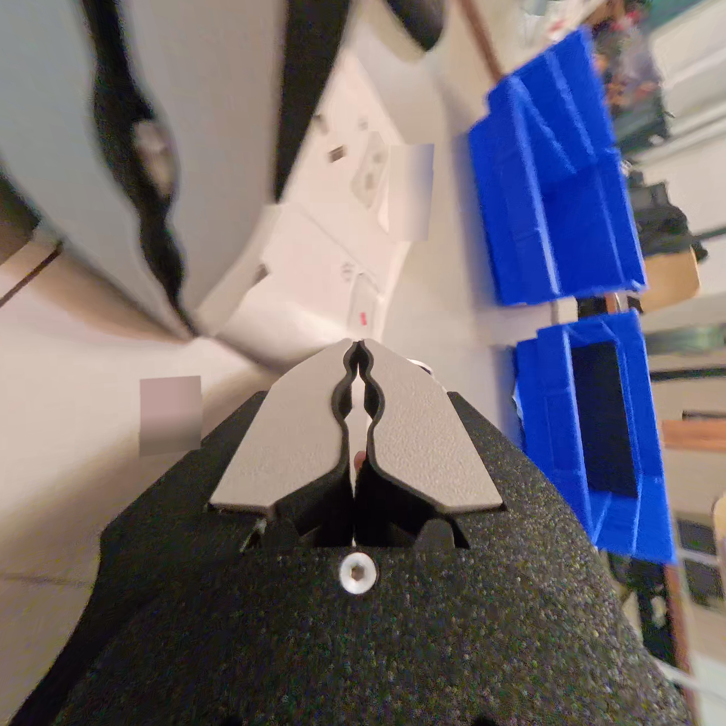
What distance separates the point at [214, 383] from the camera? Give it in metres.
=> Roughly 0.116 metres.
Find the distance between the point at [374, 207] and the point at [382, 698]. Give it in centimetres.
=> Roughly 21.3 centimetres.
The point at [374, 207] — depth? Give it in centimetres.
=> Roughly 19.6 centimetres.
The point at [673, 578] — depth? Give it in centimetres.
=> Roughly 111.8 centimetres.
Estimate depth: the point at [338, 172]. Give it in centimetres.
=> Roughly 17.5 centimetres.
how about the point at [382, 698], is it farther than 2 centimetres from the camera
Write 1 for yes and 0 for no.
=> 1
